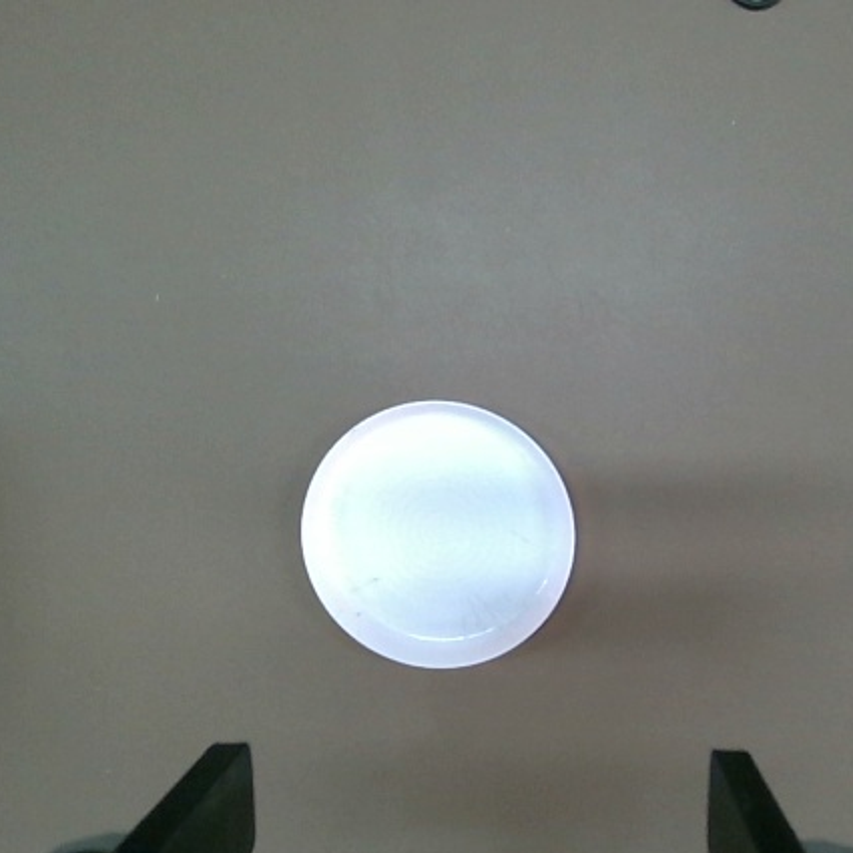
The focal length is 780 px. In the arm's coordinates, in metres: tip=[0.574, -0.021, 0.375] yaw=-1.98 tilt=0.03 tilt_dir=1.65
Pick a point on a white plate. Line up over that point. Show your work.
White plate: pixel (438, 516)
Going straight down, the gripper lands at: (530, 503)
Error right in the image ≈ -0.064 m
Error up in the image ≈ -0.009 m
Image right, in the arm's axes = (cos(yaw), sin(yaw)) = (cos(-1.98), sin(-1.98)) = (-0.398, -0.917)
Image up, in the arm's axes = (-sin(yaw), cos(yaw)) = (0.917, -0.398)
Move = error right × image right + error up × image up = -0.064 × (-0.398, -0.917) + (-0.009) × (0.917, -0.398) = (0.017, 0.062) m
Target = tip + move = (0.574, -0.021) + (0.017, 0.062) = (0.591, 0.041) m
Length of the move = √(0.017² + 0.062²) = 0.064 m
Already lined up (within 0.02 m)? 0.064 ≥ 0.02, so no
